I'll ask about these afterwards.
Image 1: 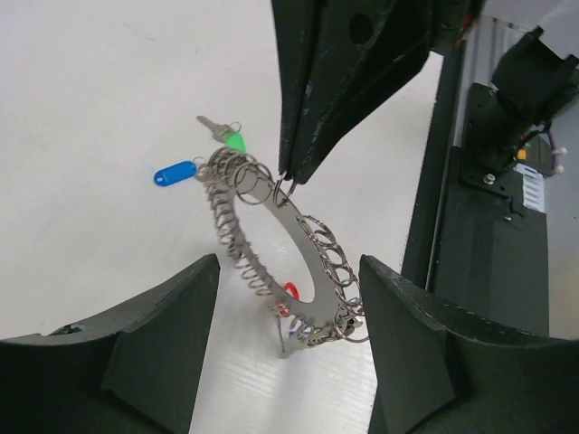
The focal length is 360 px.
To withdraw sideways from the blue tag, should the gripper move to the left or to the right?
right
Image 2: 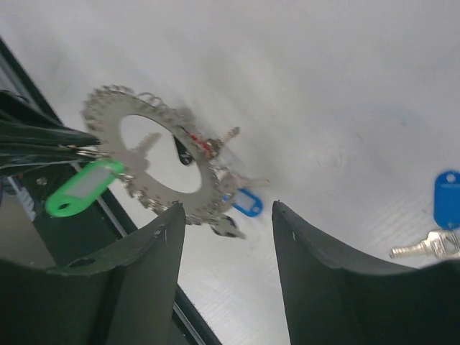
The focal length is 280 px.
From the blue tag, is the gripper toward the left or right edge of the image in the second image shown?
left
